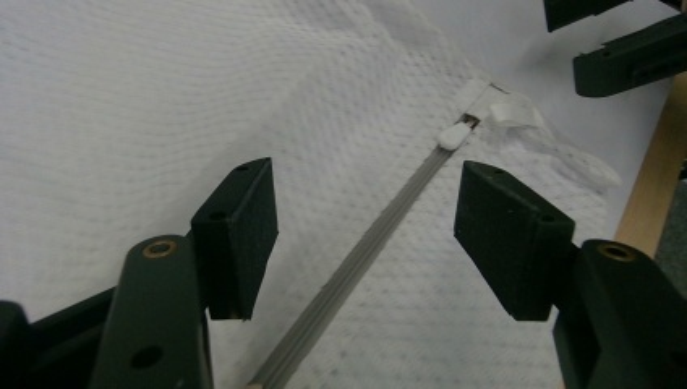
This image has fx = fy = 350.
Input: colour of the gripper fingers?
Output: They're very dark, a blackish green.
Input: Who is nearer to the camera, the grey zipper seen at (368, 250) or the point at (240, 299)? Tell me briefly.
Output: The point at (240, 299) is closer to the camera.
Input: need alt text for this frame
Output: Wrist camera view of open gripper fingers above a zipper on textured white fabric.
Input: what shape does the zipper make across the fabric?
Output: It's a long, narrow, roughly straight band running diagonally.
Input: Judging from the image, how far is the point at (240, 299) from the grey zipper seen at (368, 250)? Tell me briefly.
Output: That's roughly 76 millimeters.
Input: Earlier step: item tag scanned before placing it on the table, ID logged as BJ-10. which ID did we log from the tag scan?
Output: The logged ID was BJ-10.
